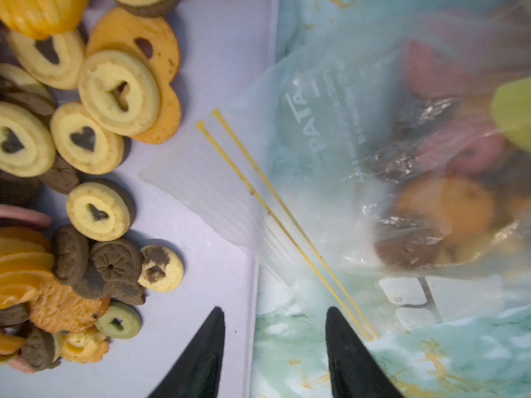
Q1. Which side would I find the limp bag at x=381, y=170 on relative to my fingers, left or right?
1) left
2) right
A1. 2

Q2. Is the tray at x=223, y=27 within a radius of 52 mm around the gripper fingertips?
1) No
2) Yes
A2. 1

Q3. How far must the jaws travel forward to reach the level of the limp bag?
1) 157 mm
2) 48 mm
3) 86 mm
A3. 2

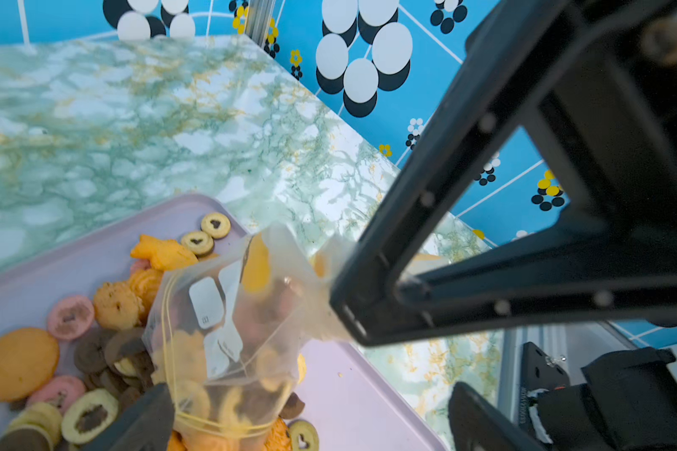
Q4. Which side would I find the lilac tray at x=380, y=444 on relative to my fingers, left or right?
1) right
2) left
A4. 1

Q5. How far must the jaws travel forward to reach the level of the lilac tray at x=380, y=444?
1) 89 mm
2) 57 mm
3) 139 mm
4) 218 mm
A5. 1

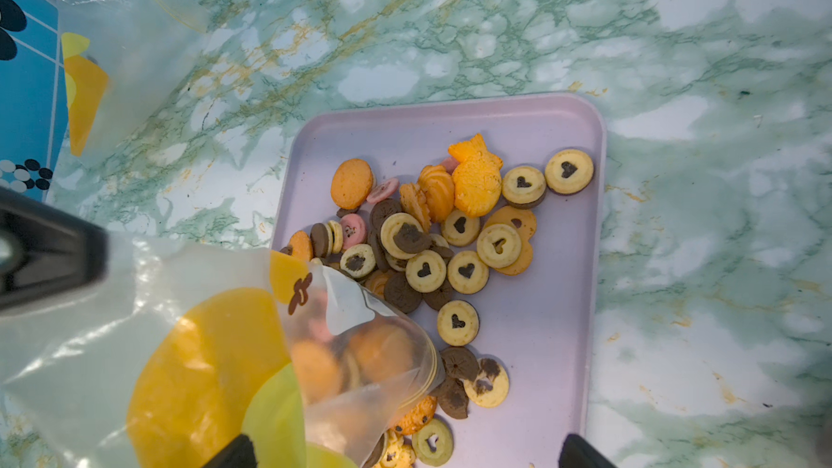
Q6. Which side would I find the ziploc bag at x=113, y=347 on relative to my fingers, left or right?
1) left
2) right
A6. 1

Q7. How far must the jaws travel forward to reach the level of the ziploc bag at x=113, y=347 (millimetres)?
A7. 7 mm

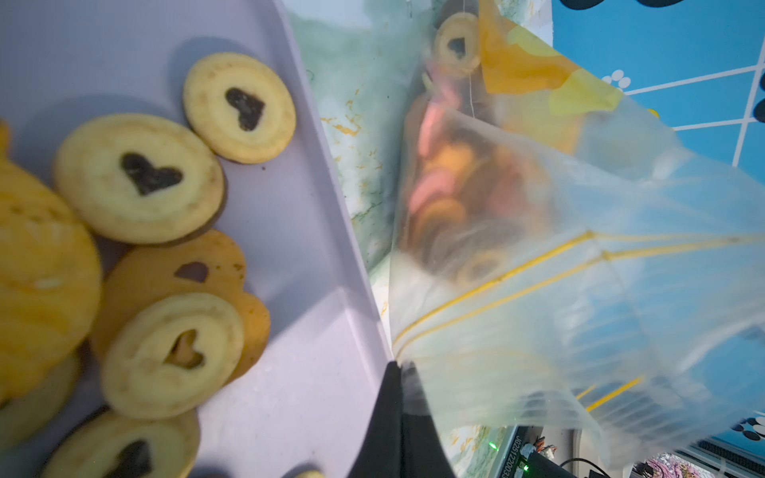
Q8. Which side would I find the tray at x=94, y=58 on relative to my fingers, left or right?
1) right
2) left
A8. 2

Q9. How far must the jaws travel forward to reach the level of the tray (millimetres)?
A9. 13 mm

